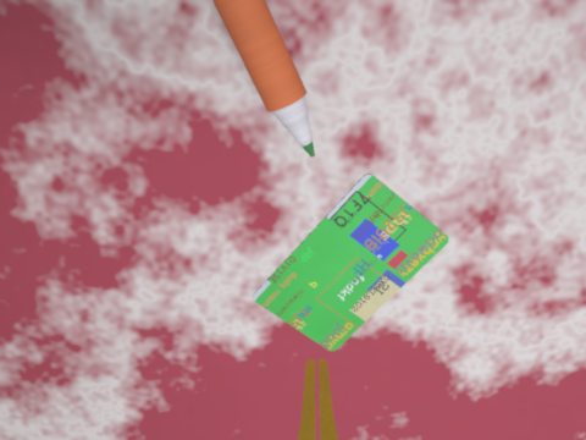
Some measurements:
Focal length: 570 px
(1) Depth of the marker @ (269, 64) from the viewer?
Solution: 215 mm
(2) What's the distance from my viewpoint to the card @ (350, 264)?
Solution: 273 mm
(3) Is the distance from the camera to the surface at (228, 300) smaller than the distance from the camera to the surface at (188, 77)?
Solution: no
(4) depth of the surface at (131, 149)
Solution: 248 mm
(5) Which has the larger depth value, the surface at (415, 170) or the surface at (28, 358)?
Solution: the surface at (28, 358)
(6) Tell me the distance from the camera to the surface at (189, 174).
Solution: 253 mm
